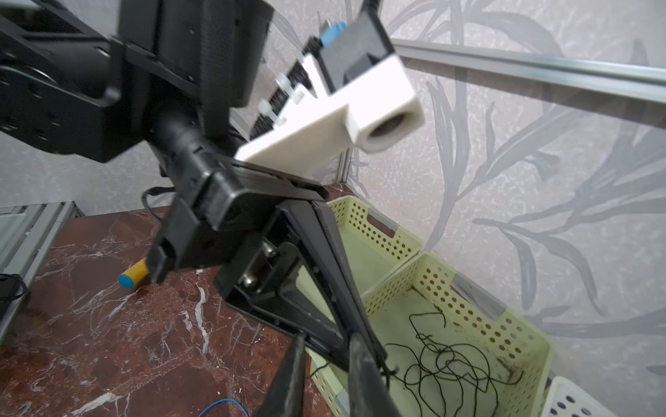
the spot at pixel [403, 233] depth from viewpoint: 49.2 centimetres
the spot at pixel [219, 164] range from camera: 9.7 centimetres
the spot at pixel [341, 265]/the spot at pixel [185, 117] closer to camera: the spot at pixel [341, 265]
